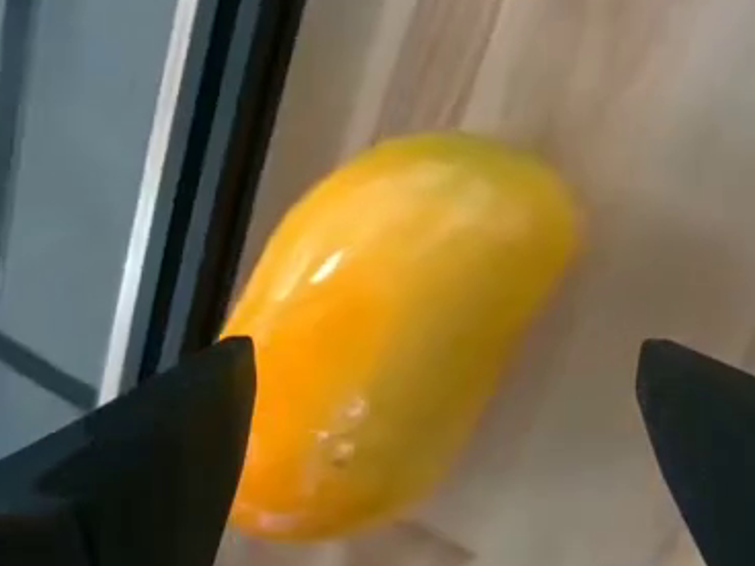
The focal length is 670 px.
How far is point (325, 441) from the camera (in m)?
0.134
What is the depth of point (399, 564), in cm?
19.9
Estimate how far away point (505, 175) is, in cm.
13.7
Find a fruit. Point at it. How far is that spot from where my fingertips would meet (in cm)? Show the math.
Where the fingertips would meet: at (451, 366), depth ≈ 11.0 cm
Fruit: at (417, 253), depth ≈ 13.0 cm
Ahead = object depth - fingertip depth = 13.0 - 11.0 = 2.0 cm
Right of the fingertips ≈ -0.5 cm
Down from the fingertips ≈ -1.8 cm
Total distance = √(ahead² + right² + down²) = √(2.0² + (-0.5)² + (-1.8)²) = 2.7 cm
